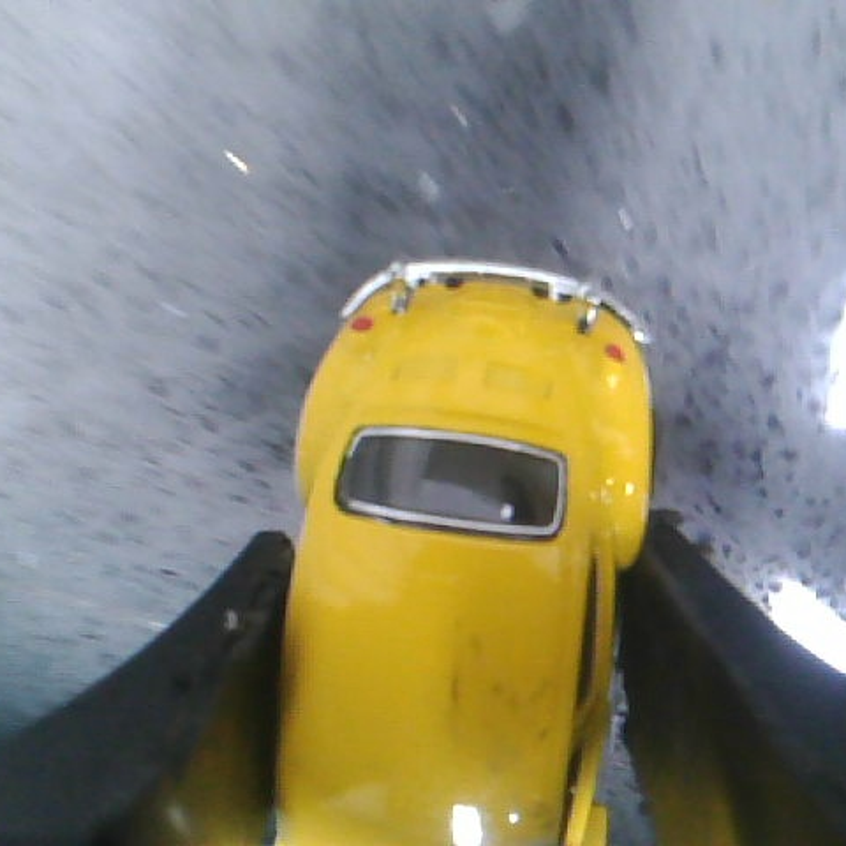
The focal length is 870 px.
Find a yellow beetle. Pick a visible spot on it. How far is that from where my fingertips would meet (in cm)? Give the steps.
Where the fingertips would meet: at (456, 635), depth: about 11.6 cm
Yellow beetle: at (476, 436), depth: about 9.7 cm
Ahead = object depth - fingertip depth = 9.7 - 11.6 = -1.9 cm
Right of the fingertips: about 0.2 cm
Down from the fingertips: about -2.8 cm
Total distance = sqrt(ahead^2 + right^2 + down^2) = sqrt((-1.9)^2 + 0.2^2 + (-2.8)^2) = 3.4 cm
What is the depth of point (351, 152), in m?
0.146
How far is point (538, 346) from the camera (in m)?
0.105
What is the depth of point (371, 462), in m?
0.097
